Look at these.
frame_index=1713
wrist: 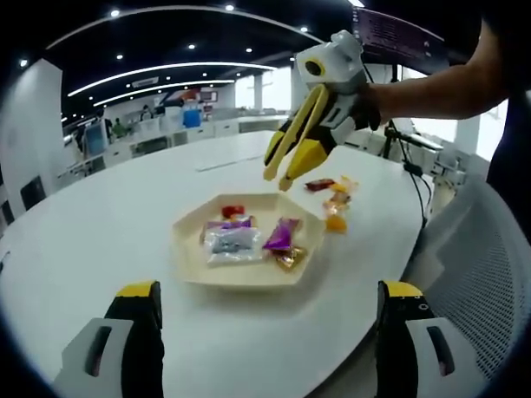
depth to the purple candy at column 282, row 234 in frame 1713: 24.3cm.
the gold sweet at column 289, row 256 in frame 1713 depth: 22.0cm.
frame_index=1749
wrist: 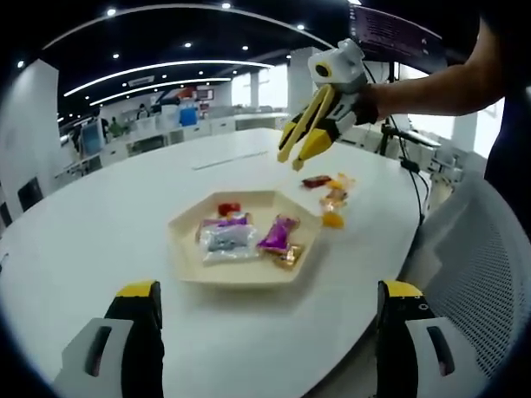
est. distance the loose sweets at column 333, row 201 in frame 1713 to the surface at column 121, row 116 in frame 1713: 694.2cm.
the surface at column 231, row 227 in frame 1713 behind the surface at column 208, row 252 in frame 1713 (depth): 3.5cm.
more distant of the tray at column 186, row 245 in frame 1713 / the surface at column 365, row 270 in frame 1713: The tray at column 186, row 245 in frame 1713.
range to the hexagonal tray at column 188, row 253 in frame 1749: 22.4cm.
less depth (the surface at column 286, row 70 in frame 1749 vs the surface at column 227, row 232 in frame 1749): The surface at column 227, row 232 in frame 1749.
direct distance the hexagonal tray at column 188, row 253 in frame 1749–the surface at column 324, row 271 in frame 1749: 17.9cm.
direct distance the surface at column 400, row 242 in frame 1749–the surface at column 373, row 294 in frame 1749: 12.5cm.
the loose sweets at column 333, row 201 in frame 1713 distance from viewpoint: 33.1cm.
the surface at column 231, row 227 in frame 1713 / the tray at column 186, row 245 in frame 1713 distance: 7.3cm.
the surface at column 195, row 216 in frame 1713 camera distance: 28.1cm.
